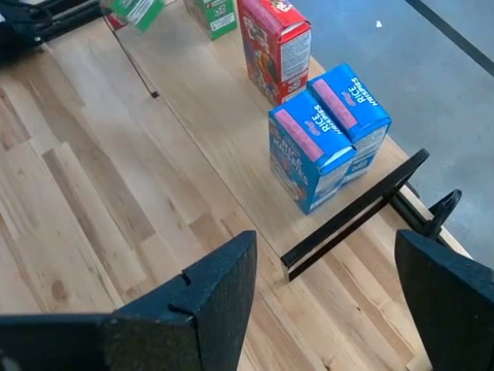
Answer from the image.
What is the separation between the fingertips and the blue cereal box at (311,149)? Close to 6.4 in.
